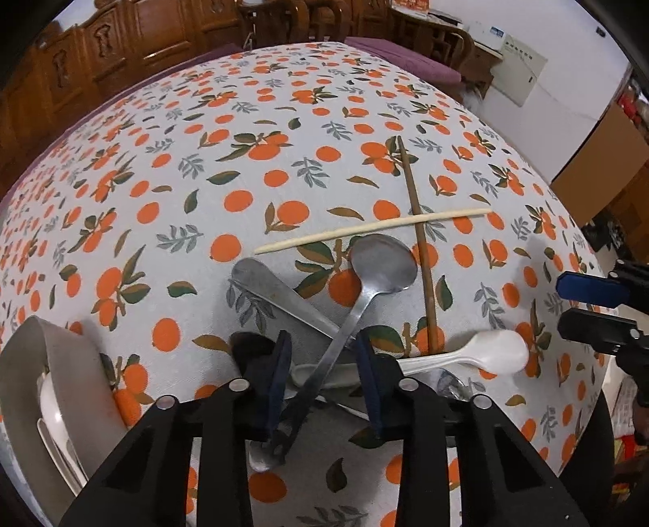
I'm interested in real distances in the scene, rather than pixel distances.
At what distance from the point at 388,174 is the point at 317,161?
0.198ft

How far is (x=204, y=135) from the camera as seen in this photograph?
0.201m

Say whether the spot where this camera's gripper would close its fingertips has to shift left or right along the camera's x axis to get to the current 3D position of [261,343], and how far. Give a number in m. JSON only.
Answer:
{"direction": "left", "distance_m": 0.034}

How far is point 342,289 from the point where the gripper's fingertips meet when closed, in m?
0.034

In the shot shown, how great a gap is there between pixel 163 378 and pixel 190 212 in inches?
4.62

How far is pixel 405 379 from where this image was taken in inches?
3.07

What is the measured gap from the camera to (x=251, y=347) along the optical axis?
12.6 centimetres

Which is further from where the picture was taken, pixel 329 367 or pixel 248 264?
pixel 248 264

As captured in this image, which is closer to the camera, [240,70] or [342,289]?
[342,289]

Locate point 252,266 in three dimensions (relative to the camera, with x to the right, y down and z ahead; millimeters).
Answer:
(-44, -6, 148)

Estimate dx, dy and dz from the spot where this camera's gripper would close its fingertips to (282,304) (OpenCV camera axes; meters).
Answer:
(-0.023, -0.018, 0.010)

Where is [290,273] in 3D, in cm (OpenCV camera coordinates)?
(-2.0, -0.2, 14.9)

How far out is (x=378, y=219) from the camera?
172 millimetres

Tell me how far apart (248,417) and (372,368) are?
0.154ft

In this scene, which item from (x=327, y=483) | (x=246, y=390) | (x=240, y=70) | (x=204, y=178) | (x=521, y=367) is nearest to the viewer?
(x=246, y=390)

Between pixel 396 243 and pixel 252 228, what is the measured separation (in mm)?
97

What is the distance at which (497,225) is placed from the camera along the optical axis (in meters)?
0.186

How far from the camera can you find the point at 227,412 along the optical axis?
62 mm

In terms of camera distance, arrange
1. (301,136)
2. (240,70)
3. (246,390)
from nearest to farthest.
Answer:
(246,390)
(301,136)
(240,70)

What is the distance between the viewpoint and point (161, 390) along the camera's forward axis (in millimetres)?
112

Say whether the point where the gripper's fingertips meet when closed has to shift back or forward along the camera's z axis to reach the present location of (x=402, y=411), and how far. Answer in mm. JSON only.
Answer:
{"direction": "back", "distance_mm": 62}

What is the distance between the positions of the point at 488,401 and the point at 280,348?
8.1 cm

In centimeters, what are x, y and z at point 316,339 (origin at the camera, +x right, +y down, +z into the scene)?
(-0.4, 3.5, 13.4)

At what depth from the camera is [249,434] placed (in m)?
0.063

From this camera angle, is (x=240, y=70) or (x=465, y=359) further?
(x=240, y=70)

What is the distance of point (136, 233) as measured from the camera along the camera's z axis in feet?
0.496

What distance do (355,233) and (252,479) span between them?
16.5 cm
